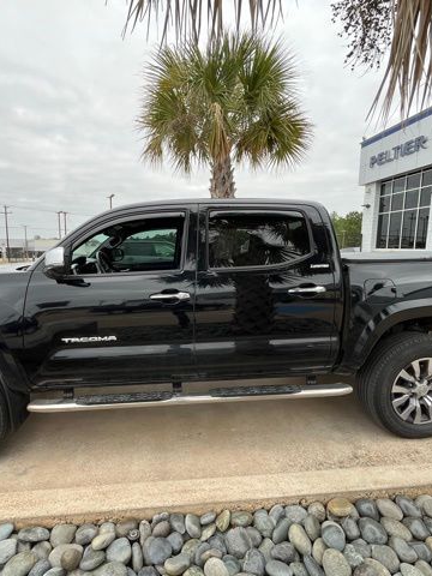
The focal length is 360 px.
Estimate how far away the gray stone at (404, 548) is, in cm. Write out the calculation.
Endpoints: (391, 536), (414, 562)
Real size ≈ 17.7 cm
Size in the image = √((414 - 391)² + (562 - 536)²) = 35 px
Distance from the camera = focal length · real size / size in the image = 360 · 17.7 / 35 = 182.1 cm
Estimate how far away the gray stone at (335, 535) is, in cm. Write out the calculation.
Endpoints: (334, 521), (334, 549)
Real size ≈ 14.6 cm
Size in the image = 549 - 521 = 28 px
Distance from the camera = focal length · real size / size in the image = 360 · 14.6 / 28 = 187.7 cm
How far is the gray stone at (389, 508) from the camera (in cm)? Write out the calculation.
Endpoints: (376, 505), (403, 513)
Real size ≈ 15.9 cm
Size in the image = √((403 - 376)² + (513 - 505)²) = 28 px
Distance from the camera = focal length · real size / size in the image = 360 · 15.9 / 28 = 204.4 cm
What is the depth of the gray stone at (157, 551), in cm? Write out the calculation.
Endpoints: (142, 551), (172, 551)
Real size ≈ 15.3 cm
Size in the image = 172 - 142 = 30 px
Distance from the camera = focal length · real size / size in the image = 360 · 15.3 / 30 = 183.6 cm
